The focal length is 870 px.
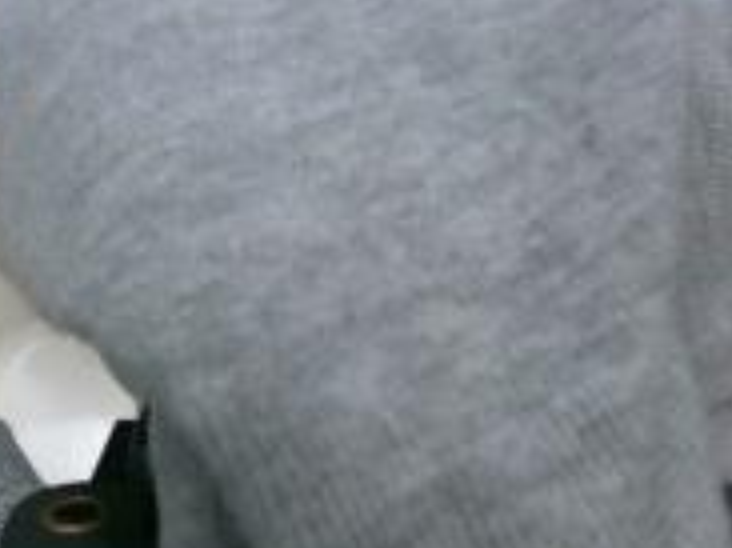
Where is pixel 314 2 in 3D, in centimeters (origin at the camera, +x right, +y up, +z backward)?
(-0.4, 2.2, -7.3)

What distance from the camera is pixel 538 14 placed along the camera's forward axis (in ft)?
0.23

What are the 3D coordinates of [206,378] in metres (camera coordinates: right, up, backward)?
(-0.011, -0.007, -0.061)

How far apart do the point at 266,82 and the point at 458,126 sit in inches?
0.61

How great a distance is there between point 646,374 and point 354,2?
1.48 inches

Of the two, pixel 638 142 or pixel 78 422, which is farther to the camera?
pixel 78 422

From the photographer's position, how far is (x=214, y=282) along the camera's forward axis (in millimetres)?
63

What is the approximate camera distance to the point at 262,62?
0.07m

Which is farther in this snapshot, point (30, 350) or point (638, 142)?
point (30, 350)

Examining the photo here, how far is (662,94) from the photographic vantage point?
0.237 feet

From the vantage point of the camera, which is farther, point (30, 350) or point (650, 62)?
point (30, 350)

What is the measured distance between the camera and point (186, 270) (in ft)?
0.21

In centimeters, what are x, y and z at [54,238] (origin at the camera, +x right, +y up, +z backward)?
(-2.5, 0.3, -6.7)

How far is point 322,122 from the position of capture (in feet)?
0.23

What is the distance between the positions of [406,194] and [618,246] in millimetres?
17

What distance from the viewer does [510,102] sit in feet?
0.23

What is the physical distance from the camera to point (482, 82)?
7.0 centimetres

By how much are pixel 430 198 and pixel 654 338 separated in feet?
0.07

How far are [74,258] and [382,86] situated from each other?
0.091ft

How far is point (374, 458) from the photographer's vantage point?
59 mm

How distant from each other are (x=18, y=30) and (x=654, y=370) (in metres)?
0.06
